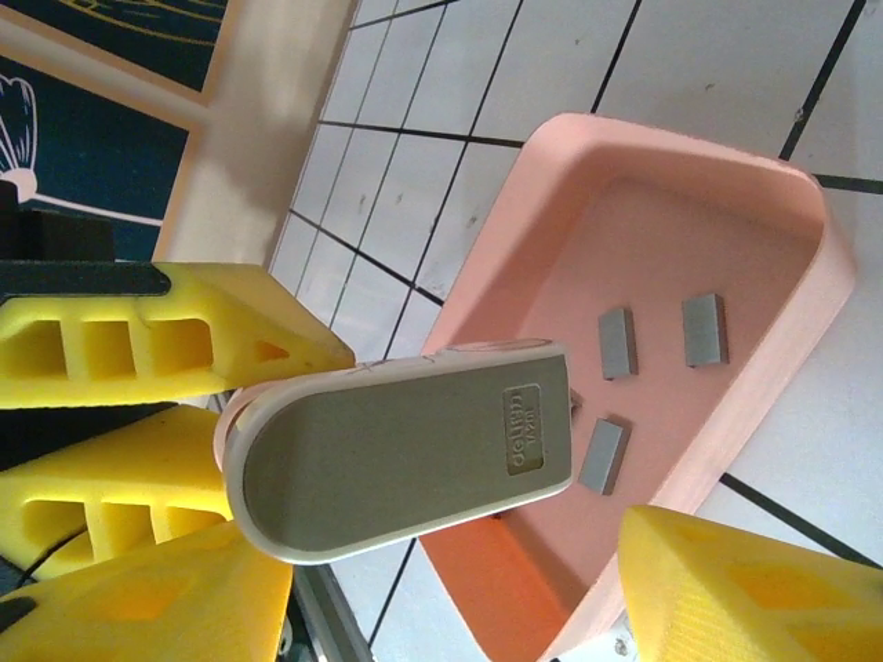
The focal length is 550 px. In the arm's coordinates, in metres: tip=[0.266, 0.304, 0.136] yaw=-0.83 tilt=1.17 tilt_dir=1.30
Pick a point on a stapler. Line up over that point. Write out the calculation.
Stapler: at (402, 447)
Going straight down, the gripper lands at: (453, 537)
Error right in the image: about 0.007 m (measured in the arm's xy plane; from this camera angle, the point appears left of the landing spot)
Error up in the image: about 0.012 m
Image right, in the arm's axes = (cos(yaw), sin(yaw)) = (cos(-0.83), sin(-0.83)) = (0.675, -0.738)
Image up, in the arm's axes = (-sin(yaw), cos(yaw)) = (0.738, 0.675)
Move = error right * image right + error up * image up = 0.007 * (0.675, -0.738) + 0.012 * (0.738, 0.675) = (0.014, 0.003) m
Goal = tip + move = (0.266, 0.304) + (0.014, 0.003) = (0.280, 0.307) m
Length of the move = sqrt(0.014^2 + 0.003^2) = 0.014 m
Already lined up (within 0.02 m)? 0.014 < 0.02, so yes
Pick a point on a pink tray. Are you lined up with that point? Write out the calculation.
Pink tray: at (662, 235)
Going straight down, the gripper lands at: (453, 537)
Error right in the image: about -0.010 m (measured in the arm's xy plane; from this camera angle, the point appears right of the landing spot)
Error up in the image: about 0.118 m
Image right, in the arm's axes = (cos(yaw), sin(yaw)) = (cos(-0.83), sin(-0.83)) = (0.675, -0.738)
Image up, in the arm's axes = (-sin(yaw), cos(yaw)) = (0.738, 0.675)
Move = error right * image right + error up * image up = -0.010 * (0.675, -0.738) + 0.118 * (0.738, 0.675) = (0.080, 0.087) m
Goal = tip + move = (0.266, 0.304) + (0.080, 0.087) = (0.346, 0.391) m
Length of the move = sqrt(0.080^2 + 0.087^2) = 0.118 m
Lined up (within 0.02 m)? 0.118 >= 0.02, so no
